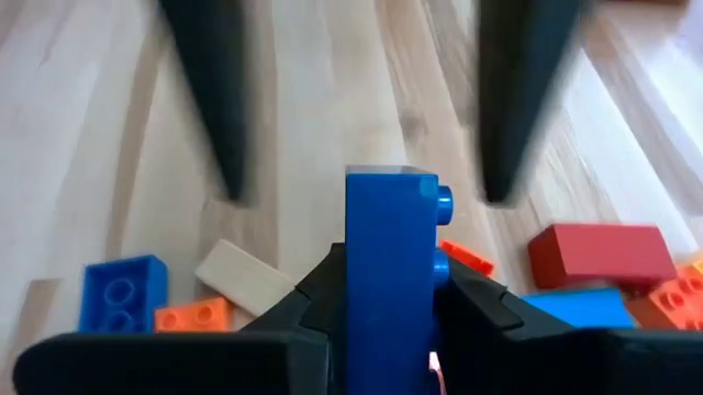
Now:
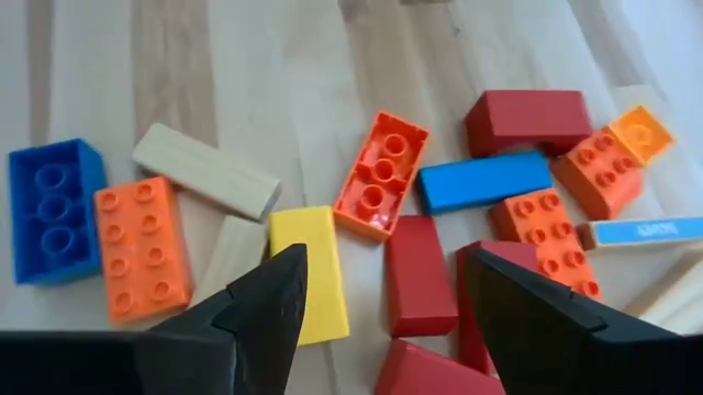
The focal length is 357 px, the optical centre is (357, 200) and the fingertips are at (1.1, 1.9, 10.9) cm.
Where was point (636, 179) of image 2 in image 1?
out of view
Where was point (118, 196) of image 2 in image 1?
[179, 318]
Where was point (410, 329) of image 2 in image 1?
out of view
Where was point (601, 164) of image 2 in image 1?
[691, 310]
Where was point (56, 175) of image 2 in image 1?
[125, 289]
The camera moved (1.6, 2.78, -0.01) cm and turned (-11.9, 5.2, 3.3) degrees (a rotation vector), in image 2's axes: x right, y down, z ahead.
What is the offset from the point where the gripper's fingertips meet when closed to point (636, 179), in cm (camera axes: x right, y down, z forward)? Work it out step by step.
In image 1: out of view, so can't triangulate
Depth ≈ 20.4 cm
Right of the camera ≈ 16.2 cm
Down from the camera ≈ -1.2 cm
From the fingertips = (right, down, depth) - fingertips = (16.2, -1.2, 20.4) - (1.1, 1.9, 10.9) = (15.1, -3.1, 9.5) cm
If I closed now, would that point be between the fingertips? no
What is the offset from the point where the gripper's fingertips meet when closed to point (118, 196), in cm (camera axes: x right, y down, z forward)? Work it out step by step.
In image 1: (179, 318)
Lens distortion: small
Corrected for the turn = (179, 318) rotated by (11.9, -5.2, -3.3) degrees = (152, 254)
Parallax in y = 254 - 196 = 58 px
Pixels from centre = 254 - 200 = 54 px
Depth = (focal length * move down - pixels from centre * move ahead) / parallax = (357 * 2.78 - 54 * (-0.01)) / 58 = (992.46 - (-0.54)) / 58 = 993 / 58 = 17.1 cm
Right of the camera ≈ -11.6 cm
Down from the camera ≈ -0.2 cm
From the fingertips = (right, down, depth) - fingertips = (-11.6, -0.2, 17.1) - (1.1, 1.9, 10.9) = (-12.7, -2.1, 6.2) cm
If I closed now, would that point be between the fingertips? no
